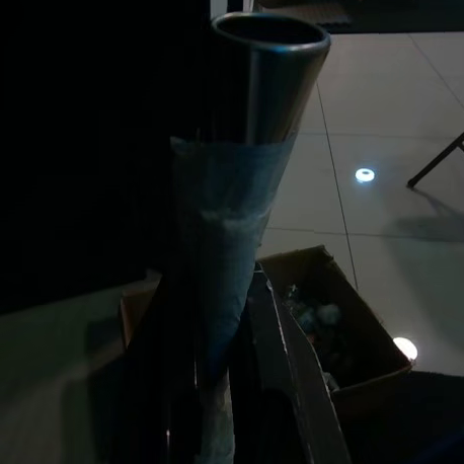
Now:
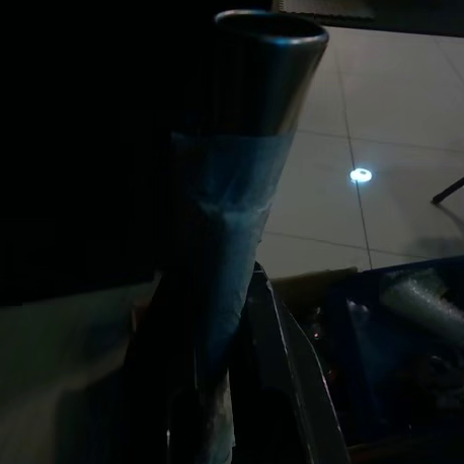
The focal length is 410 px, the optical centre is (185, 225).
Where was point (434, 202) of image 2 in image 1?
[409, 185]
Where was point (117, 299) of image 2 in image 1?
[113, 296]
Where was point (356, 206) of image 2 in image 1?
[335, 196]
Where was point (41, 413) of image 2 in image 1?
[48, 401]
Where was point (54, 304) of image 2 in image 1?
[56, 305]
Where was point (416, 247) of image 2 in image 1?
[393, 228]
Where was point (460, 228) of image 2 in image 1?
[435, 207]
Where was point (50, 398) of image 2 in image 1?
[55, 387]
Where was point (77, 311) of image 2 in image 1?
[77, 310]
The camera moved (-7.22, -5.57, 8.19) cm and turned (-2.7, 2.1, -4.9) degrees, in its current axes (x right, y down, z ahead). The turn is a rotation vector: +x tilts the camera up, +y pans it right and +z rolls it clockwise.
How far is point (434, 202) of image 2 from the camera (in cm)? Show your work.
Match in image 1: (409, 185)
Lens distortion: small
Corrected for the turn = (409, 185) rotated by (2.7, -2.1, 4.9) degrees = (394, 185)
Parallax in x = 394 − 434 = -40 px
Pixels from centre = 394 − 185 = 209 px
Depth = (focal length × move right − pixels from centre × move ahead) ÷ parallax = (410 × (-7.22) − 209 × 8.19) ÷ (-40) = (-2960.2 − 1711.71) ÷ (-40) = -4671.91 ÷ (-40) = 116.8 cm
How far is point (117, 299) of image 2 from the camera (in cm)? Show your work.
Match in image 1: (113, 296)
Lens distortion: small
Corrected for the turn = (113, 296) rotated by (2.7, -2.1, 4.9) degrees = (93, 270)
Parallax in y = 270 − 299 = -29 px
Pixels from centre = 270 − 225 = 45 px
Depth = (focal length × move down − pixels from centre × move ahead) ÷ parallax = (410 × (-5.57) − 45 × 8.19) ÷ (-29) = (-2283.7 − 368.55) ÷ (-29) = -2652.25 ÷ (-29) = 91.5 cm
